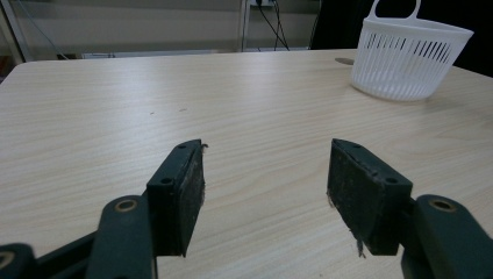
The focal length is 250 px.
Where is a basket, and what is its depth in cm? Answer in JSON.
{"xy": [408, 59], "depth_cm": 33.4}
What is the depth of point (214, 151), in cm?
23.0
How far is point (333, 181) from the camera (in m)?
0.101
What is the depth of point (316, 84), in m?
0.398
